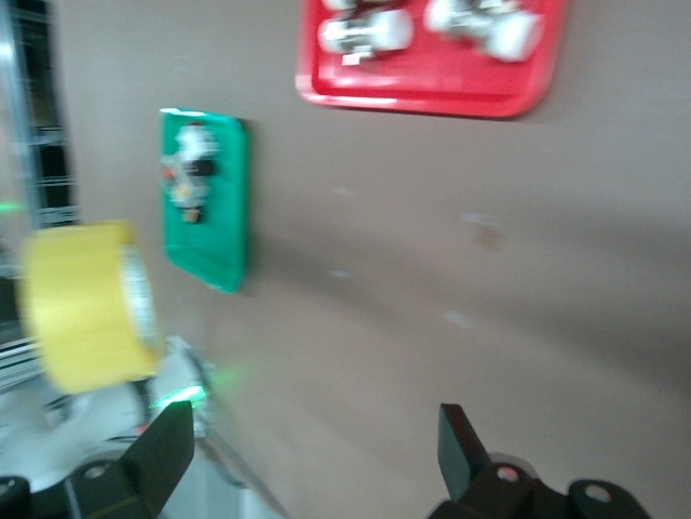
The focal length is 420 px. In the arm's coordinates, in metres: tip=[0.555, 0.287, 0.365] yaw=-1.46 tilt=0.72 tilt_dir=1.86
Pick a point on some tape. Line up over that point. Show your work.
Tape: pixel (84, 291)
Going straight down, the gripper lands at: (565, 254)
Error right in the picture ≈ -0.178 m
Error up in the picture ≈ 0.021 m (measured in the arm's xy plane; from this camera angle, the point appears below the landing spot)
Picture right, in the arm's axes = (cos(yaw), sin(yaw)) = (cos(-1.46), sin(-1.46)) = (0.111, -0.994)
Picture up, in the arm's axes = (-sin(yaw), cos(yaw)) = (0.994, 0.111)
Move = error right * picture right + error up * picture up = -0.178 * (0.111, -0.994) + 0.021 * (0.994, 0.111) = (0.001, 0.179) m
Target = tip + move = (0.555, 0.287) + (0.001, 0.179) = (0.556, 0.466) m
Distance to move = sqrt(0.001^2 + 0.179^2) = 0.179 m
Lined up to begin with (within 0.02 m)? 0.179 >= 0.02, so no
